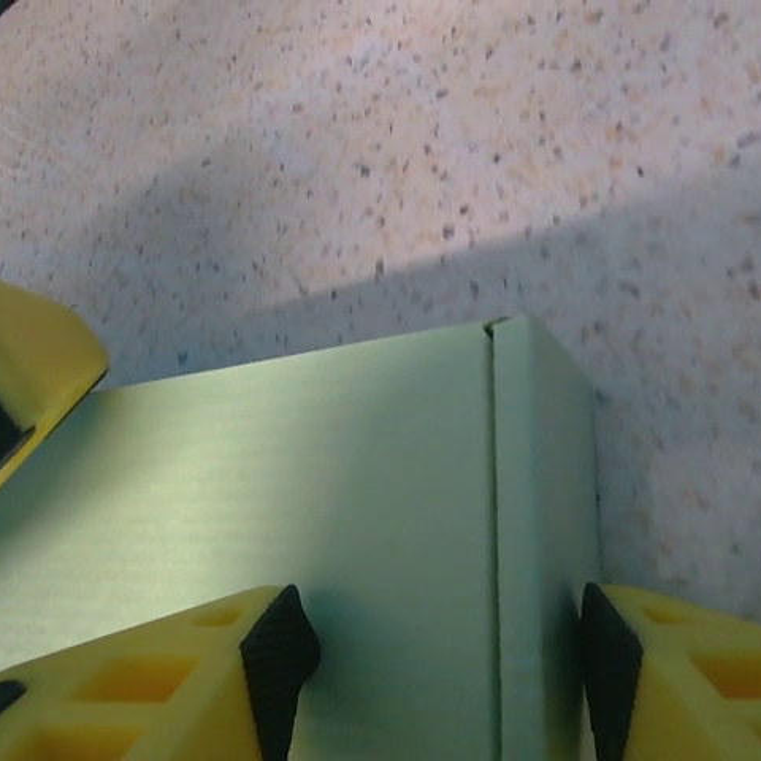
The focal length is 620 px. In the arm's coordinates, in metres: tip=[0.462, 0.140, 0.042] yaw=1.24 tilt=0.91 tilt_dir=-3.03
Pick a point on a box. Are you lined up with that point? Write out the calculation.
Box: pixel (317, 478)
Where the gripper would land if it went straight down: (439, 617)
Error right in the image ≈ -0.017 m
Error up in the image ≈ 0.022 m
Image right, in the arm's axes = (cos(yaw), sin(yaw)) = (cos(1.24), sin(1.24)) = (0.325, 0.946)
Image up, in the arm's axes = (-sin(yaw), cos(yaw)) = (-0.946, 0.325)
Move = error right × image right + error up × image up = -0.017 × (0.325, 0.946) + 0.022 × (-0.946, 0.325) = (-0.026, -0.009) m
Goal = tip + move = (0.462, 0.140) + (-0.026, -0.009) = (0.436, 0.131) m
Distance to move = √((-0.026)² + (-0.009)²) = 0.028 m
Lined up (within 0.02 m)? 0.028 ≥ 0.02, so no
